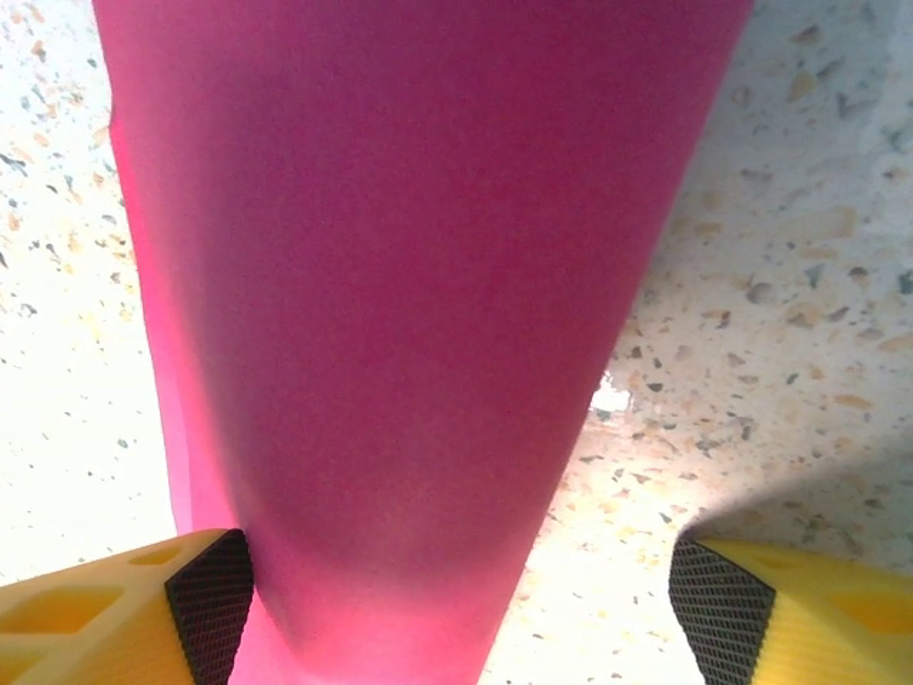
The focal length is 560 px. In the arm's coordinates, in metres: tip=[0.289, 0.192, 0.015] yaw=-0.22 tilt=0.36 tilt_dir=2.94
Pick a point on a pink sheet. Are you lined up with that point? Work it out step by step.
Pink sheet: pixel (397, 206)
Where the gripper would land: (469, 550)
Offset right in the picture ≈ -0.009 m
Offset up in the picture ≈ 0.057 m
Picture right, in the arm's axes = (cos(yaw), sin(yaw)) = (cos(-0.22), sin(-0.22)) = (0.976, -0.218)
Picture up, in the arm's axes = (-sin(yaw), cos(yaw)) = (0.218, 0.976)
Move = offset right × picture right + offset up × picture up = -0.009 × (0.976, -0.218) + 0.057 × (0.218, 0.976) = (0.004, 0.058) m
Goal = tip + move = (0.289, 0.192) + (0.004, 0.058) = (0.293, 0.250) m
Distance to move = √(0.004² + 0.058²) = 0.058 m
Lined up (within 0.02 m)? 0.058 ≥ 0.02, so no
